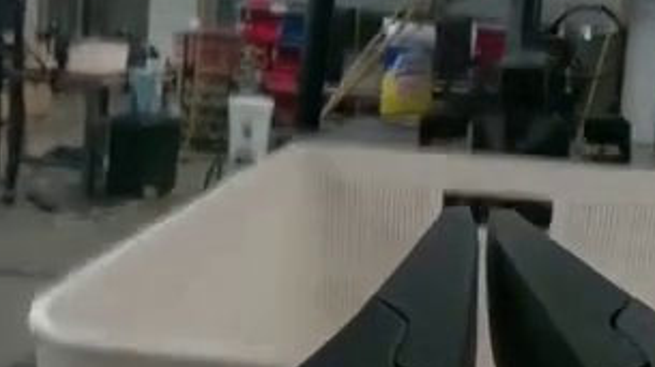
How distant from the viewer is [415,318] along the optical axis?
7.0 cm

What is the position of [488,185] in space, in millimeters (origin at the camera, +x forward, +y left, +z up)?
(460, -109, -1)

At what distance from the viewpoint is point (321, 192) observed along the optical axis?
18.63 inches

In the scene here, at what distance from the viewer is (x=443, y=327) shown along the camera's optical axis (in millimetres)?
69

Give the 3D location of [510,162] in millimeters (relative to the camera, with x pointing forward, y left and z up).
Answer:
(456, -123, 14)

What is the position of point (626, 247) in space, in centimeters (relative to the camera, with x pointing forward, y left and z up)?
(45.0, -20.0, -4.4)

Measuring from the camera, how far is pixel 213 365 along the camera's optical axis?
0.476 feet

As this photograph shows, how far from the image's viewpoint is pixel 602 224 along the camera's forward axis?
450 mm

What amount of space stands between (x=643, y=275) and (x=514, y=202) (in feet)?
0.326

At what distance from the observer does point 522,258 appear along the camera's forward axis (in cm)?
8.4

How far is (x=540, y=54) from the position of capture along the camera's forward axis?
600 mm

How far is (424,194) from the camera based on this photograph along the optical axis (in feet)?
1.535

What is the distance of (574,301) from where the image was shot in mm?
72
